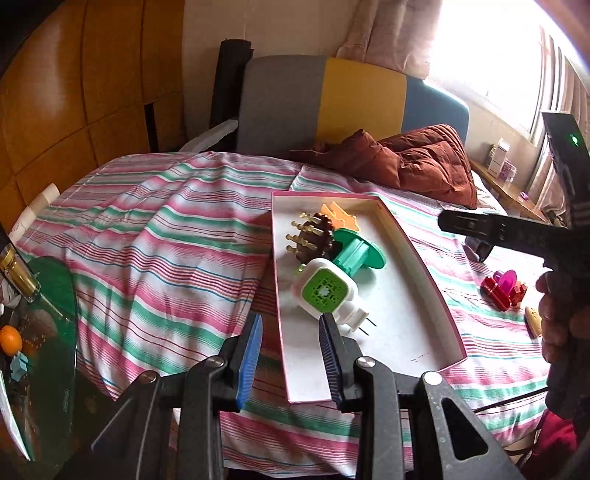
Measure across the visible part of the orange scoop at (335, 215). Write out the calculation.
Actual size ≈ 6.6 cm
Edge pixels: (321, 206), (358, 232)
Size in the image = sqrt((358 - 321)^2 + (232 - 206)^2) = 45 px
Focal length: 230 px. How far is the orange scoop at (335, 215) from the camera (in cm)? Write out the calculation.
Depth = focal length * actual size / size in the image = 230 * 6.6 / 45 = 33.7 cm
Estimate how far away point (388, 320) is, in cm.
22.8
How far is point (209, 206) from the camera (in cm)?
36.4
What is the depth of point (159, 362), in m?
0.177
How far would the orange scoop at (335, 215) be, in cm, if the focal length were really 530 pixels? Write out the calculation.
Depth = focal length * actual size / size in the image = 530 * 6.6 / 45 = 77.7 cm
